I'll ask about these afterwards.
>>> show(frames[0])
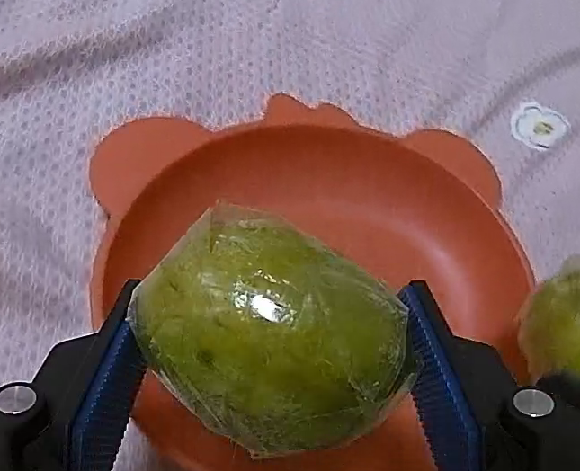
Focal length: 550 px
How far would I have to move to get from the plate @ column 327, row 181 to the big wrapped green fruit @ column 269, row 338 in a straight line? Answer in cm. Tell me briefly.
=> Around 12.7 cm, point to point.
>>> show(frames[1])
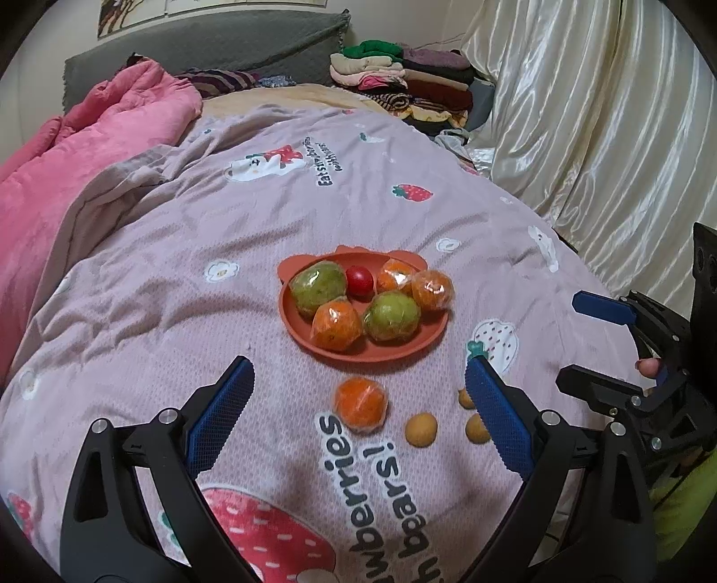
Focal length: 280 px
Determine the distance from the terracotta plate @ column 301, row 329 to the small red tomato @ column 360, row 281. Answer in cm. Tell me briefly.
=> roughly 7.6 cm
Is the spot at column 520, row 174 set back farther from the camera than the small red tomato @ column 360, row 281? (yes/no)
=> Yes.
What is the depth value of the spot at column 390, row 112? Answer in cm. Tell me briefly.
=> Maybe 136.4 cm.
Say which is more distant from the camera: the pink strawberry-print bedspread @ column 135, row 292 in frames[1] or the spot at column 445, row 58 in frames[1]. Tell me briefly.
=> The farther one is the spot at column 445, row 58 in frames[1].
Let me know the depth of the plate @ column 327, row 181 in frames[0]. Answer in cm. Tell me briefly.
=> Roughly 21.2 cm from the viewpoint.
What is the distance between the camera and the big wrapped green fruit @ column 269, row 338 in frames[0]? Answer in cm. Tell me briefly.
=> The depth is 9.3 cm.
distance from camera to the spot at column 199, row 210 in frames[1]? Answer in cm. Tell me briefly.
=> Looks like 30.8 cm.
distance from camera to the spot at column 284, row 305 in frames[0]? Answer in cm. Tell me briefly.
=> 9.4 cm from the camera.
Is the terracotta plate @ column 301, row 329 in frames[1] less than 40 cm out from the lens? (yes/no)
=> Yes.
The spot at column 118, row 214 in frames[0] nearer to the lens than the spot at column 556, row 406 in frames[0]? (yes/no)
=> No.
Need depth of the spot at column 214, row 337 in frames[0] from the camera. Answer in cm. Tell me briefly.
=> It's roughly 9.4 cm from the lens.
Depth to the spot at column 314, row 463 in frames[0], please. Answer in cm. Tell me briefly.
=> Approximately 16.3 cm.
